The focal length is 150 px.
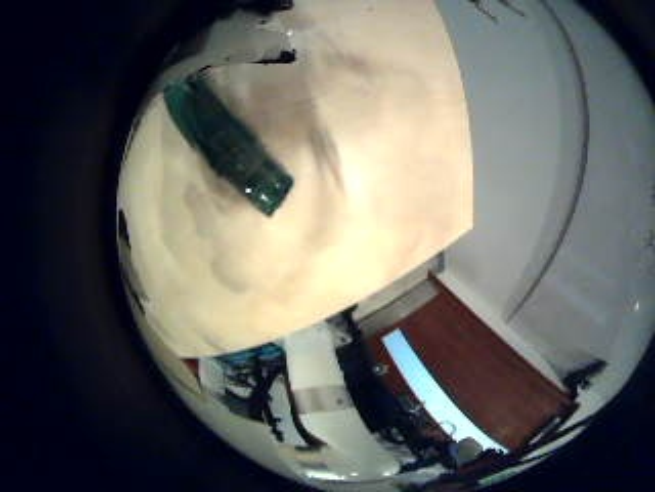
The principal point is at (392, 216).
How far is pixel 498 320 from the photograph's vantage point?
0.969 meters

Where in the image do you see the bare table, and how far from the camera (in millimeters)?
(308,267), 149 millimeters

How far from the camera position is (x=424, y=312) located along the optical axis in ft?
4.494

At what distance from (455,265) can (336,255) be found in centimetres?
142.1

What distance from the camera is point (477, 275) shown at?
1096 millimetres

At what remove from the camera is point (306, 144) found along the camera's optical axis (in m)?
0.108

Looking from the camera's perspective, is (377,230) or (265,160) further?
(377,230)

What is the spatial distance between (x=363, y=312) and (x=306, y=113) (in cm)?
168.3

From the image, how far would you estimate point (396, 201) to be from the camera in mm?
170

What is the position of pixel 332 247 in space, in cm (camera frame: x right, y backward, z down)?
(-6.4, -15.4, 3.2)

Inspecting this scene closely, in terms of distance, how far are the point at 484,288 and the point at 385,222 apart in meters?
1.308

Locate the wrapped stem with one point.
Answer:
[236,144]

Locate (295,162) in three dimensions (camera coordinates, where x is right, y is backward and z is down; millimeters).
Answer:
(-80, -109, -44)

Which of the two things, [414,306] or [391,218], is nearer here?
[391,218]

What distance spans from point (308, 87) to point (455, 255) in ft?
4.624

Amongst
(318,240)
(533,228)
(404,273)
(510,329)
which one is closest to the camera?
(318,240)

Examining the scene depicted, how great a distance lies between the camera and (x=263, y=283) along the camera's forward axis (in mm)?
128

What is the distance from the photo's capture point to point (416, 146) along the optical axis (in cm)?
15.6

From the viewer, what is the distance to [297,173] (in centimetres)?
11.3
